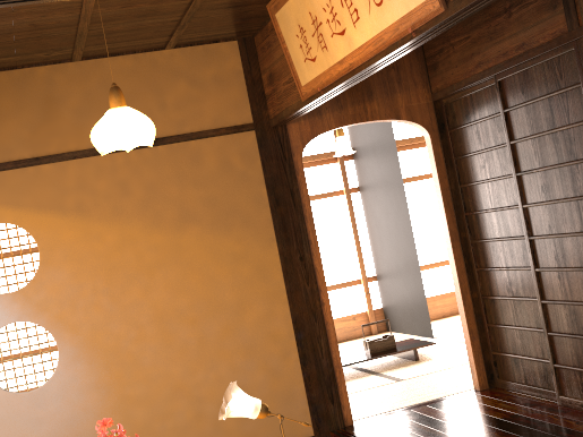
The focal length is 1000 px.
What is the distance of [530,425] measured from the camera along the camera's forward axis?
5557 mm

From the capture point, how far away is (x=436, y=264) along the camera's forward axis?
1127 centimetres

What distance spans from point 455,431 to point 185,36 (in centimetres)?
286

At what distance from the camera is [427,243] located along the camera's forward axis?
623 inches

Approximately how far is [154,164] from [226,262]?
0.76 metres

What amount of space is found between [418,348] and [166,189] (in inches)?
127

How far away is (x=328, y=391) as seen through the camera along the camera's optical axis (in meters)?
6.51

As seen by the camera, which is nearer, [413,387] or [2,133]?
[2,133]

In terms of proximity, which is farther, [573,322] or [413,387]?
[413,387]

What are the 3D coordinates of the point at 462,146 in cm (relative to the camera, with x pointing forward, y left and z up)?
(665, -114, 48)

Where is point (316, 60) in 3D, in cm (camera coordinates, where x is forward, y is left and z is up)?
(521, -13, 82)

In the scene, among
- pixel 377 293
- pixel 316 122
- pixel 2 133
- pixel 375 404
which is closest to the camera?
pixel 2 133

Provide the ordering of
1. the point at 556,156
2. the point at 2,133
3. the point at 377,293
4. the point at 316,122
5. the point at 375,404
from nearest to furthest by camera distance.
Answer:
1. the point at 556,156
2. the point at 2,133
3. the point at 316,122
4. the point at 375,404
5. the point at 377,293

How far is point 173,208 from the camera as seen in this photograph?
20.8 ft

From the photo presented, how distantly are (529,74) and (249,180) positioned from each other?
1930 millimetres

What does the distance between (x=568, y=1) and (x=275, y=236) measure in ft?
8.02

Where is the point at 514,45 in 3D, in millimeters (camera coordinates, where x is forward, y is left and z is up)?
(5593, -1260, 976)

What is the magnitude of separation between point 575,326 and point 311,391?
1800 mm

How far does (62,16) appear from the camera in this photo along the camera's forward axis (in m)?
5.12

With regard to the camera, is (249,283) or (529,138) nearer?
(529,138)

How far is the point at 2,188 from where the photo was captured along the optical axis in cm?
609

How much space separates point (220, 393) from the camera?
634cm

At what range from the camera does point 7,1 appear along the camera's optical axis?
2.41 metres
